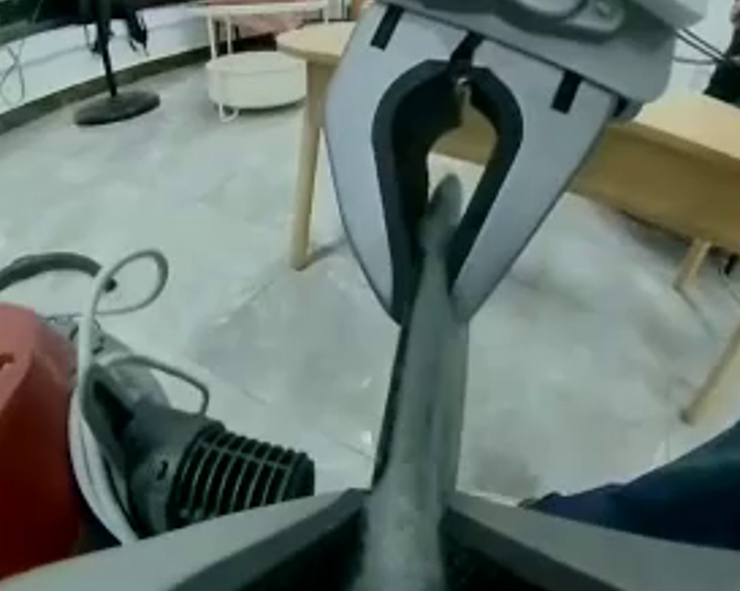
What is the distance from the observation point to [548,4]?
0.099 meters

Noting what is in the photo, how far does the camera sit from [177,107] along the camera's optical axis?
1735 mm

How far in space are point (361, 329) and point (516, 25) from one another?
2.257ft

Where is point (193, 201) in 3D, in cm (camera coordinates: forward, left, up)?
(109.8, 50.3, 26.5)

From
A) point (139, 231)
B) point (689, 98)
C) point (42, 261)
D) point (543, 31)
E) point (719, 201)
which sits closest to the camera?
point (543, 31)

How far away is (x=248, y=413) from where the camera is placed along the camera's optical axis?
2.068 feet

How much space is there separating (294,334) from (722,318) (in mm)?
1034

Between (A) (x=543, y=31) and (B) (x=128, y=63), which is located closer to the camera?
(A) (x=543, y=31)

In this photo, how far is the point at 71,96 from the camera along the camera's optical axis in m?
1.829

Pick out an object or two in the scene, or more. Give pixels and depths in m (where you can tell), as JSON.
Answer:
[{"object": "dust bag", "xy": [424, 378]}, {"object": "floor", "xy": [193, 193], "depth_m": 1.131}]

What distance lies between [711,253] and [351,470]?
1251 millimetres

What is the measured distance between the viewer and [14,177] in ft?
3.972

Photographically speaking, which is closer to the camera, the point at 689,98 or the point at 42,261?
the point at 689,98

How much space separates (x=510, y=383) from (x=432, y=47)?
0.668 metres

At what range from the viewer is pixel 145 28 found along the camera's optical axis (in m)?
2.006

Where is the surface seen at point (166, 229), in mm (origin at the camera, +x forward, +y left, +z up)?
(996, 530, 172)

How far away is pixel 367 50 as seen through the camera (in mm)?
129

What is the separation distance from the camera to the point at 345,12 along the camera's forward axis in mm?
3139
